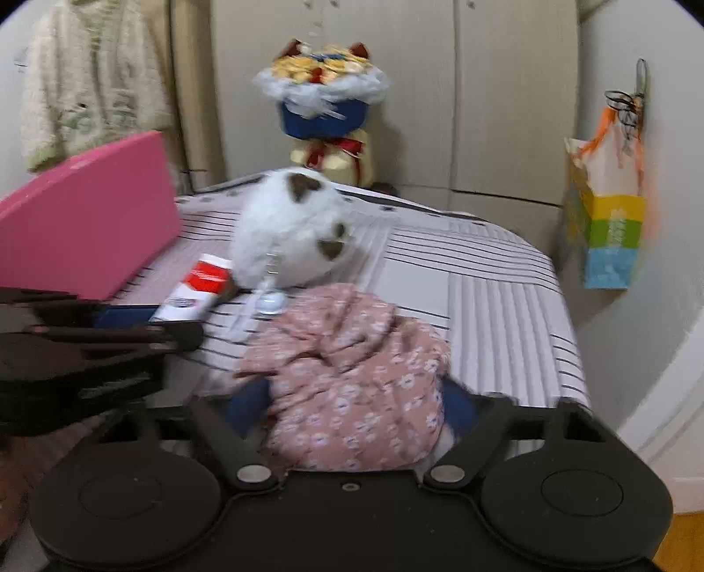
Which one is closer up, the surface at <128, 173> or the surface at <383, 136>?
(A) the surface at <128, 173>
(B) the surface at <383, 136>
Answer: (A) the surface at <128, 173>
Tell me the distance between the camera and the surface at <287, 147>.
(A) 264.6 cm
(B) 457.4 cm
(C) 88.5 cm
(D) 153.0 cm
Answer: (C) 88.5 cm
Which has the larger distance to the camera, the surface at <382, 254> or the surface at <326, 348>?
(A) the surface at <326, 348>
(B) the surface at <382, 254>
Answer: (B) the surface at <382, 254>
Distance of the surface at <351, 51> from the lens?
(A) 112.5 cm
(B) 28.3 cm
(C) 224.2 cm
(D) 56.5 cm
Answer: (D) 56.5 cm
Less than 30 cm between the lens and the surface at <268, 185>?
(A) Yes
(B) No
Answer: (A) Yes
